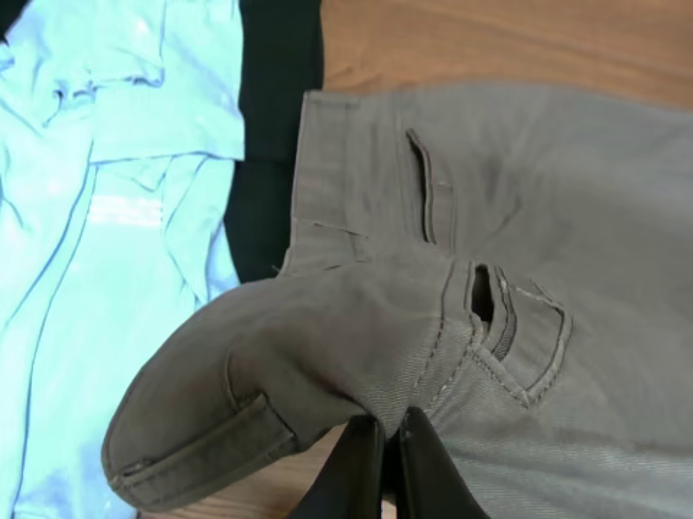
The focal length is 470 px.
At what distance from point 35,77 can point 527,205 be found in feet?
1.461

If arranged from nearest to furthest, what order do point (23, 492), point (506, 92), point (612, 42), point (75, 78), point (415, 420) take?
point (415, 420), point (23, 492), point (75, 78), point (506, 92), point (612, 42)

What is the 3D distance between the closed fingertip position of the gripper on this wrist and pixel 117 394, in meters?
0.342

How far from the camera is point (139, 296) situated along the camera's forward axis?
0.389 meters

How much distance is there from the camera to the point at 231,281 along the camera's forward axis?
1.324ft

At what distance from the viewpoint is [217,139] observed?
16.01 inches

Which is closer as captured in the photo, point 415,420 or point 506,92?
point 415,420

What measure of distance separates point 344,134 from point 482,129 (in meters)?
0.134

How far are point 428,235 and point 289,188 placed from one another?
13.1 cm

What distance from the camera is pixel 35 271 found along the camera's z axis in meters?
0.395

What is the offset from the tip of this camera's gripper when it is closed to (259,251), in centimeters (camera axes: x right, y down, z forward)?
(-8.3, -4.1, 32.0)

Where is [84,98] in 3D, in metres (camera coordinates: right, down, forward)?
(-0.218, -0.135, 0.414)

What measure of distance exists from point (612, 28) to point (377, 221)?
1.168 ft

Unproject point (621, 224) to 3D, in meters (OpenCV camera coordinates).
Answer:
(0.269, -0.035, 0.433)

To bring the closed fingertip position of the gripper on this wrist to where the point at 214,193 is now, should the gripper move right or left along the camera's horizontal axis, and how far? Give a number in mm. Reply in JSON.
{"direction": "left", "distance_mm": 118}

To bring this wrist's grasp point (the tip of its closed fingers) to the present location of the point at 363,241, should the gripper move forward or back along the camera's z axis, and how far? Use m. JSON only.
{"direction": "forward", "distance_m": 0.314}

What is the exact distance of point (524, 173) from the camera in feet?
1.428

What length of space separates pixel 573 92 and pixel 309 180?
289mm

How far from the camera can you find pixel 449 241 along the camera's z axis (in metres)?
0.415

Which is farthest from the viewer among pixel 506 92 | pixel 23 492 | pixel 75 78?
pixel 506 92

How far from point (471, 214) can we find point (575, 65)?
216 mm

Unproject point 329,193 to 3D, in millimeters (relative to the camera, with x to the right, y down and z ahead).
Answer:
(-14, -58, 421)

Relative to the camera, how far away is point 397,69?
0.469m

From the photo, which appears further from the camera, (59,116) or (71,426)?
(59,116)

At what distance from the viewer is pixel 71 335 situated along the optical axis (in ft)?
1.252

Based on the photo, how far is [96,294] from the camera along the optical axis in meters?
0.389

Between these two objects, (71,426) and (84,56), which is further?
(84,56)
